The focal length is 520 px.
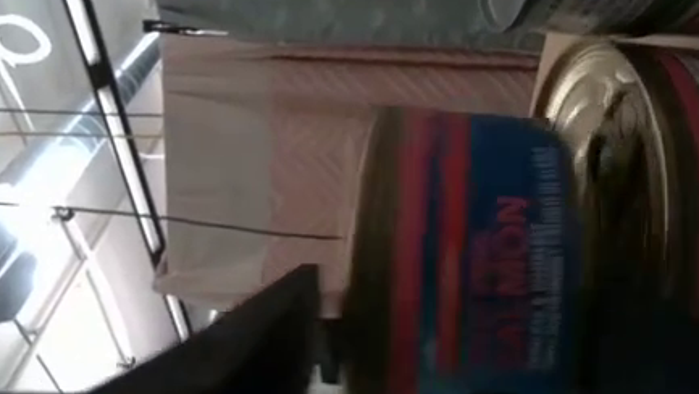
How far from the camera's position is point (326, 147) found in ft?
5.381

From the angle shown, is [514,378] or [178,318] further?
[178,318]

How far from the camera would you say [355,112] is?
64.01 inches

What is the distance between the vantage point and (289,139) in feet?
5.405

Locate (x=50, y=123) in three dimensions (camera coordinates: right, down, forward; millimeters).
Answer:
(-1583, -393, 2937)

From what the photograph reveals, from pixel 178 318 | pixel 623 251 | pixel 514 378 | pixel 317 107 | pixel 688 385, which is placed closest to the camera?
pixel 688 385

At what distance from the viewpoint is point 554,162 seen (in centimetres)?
9.5

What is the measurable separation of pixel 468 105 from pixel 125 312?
312.3cm

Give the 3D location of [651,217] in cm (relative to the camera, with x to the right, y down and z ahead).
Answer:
(6.2, 0.4, 10.3)

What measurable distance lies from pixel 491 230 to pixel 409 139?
0.074 ft

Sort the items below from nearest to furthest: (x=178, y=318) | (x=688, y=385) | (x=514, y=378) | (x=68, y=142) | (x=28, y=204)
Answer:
(x=688, y=385), (x=514, y=378), (x=28, y=204), (x=68, y=142), (x=178, y=318)

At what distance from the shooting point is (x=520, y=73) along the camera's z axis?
1.587 meters

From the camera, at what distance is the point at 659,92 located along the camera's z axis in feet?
0.347

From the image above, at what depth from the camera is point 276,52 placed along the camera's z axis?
5.319 ft

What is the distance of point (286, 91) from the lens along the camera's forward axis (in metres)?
1.632

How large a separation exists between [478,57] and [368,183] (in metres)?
1.608

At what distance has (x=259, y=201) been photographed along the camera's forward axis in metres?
1.678

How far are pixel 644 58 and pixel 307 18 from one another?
5.149ft

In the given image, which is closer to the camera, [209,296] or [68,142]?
[209,296]

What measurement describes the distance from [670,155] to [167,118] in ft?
5.606

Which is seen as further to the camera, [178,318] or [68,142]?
[178,318]

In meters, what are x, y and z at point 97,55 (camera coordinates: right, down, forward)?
(-1.128, -0.638, 2.462)

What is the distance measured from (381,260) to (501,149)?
0.031m
